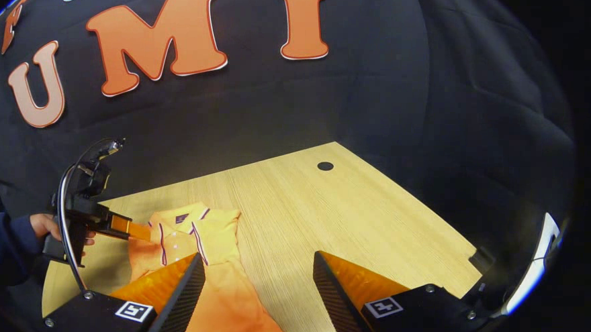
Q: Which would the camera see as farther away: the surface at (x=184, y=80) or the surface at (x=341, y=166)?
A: Farther: the surface at (x=341, y=166)
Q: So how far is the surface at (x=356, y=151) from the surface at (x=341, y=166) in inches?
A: The distance is about 8.6 in.
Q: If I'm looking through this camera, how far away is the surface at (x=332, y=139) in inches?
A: 32.5 in.
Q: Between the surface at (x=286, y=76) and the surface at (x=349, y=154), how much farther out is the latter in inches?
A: Around 6.8 in deeper.
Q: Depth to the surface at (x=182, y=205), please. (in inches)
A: It's about 21.7 in away.
